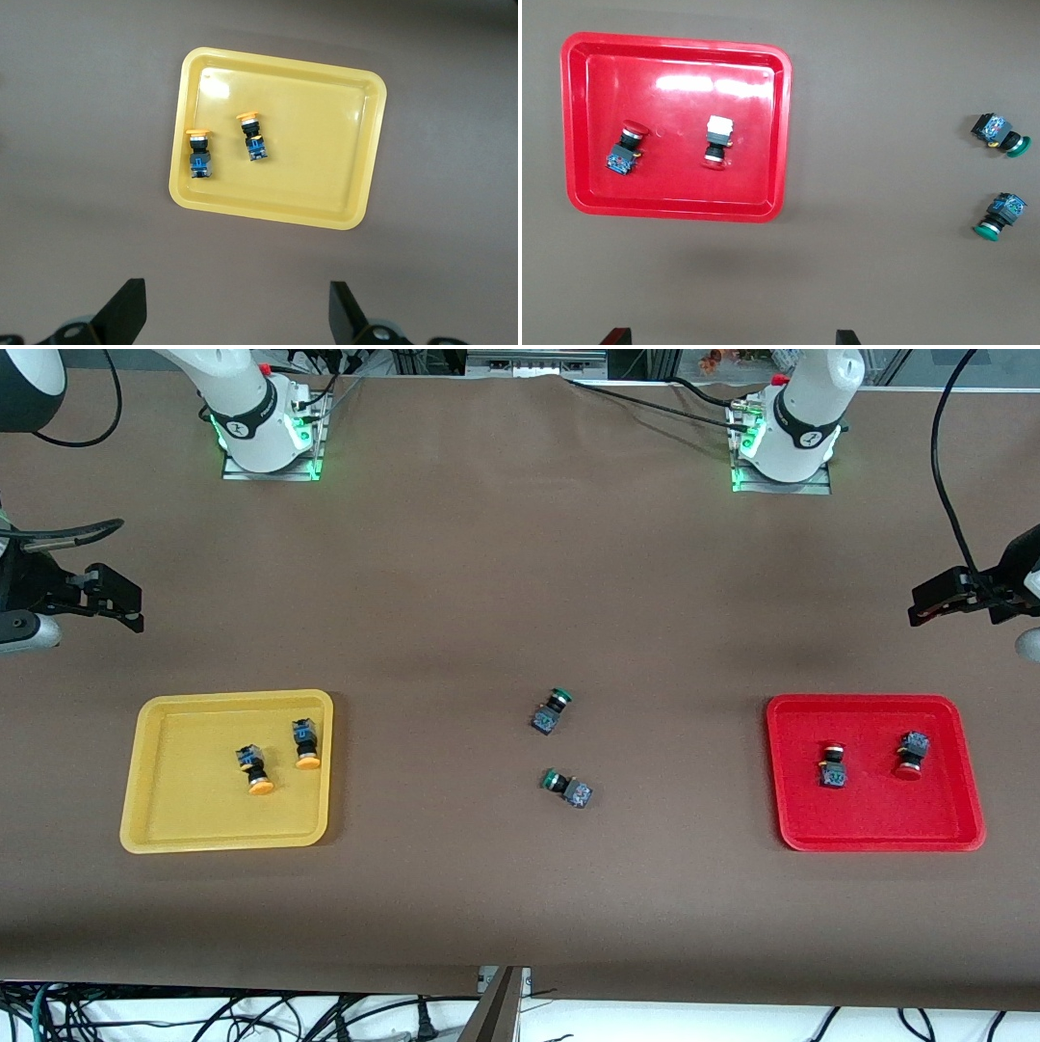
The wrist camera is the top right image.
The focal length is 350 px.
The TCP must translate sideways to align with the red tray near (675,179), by 4.8 inches left.
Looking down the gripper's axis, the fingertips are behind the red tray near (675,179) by 15.7 inches.
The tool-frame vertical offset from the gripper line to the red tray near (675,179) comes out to 2.8 inches up.
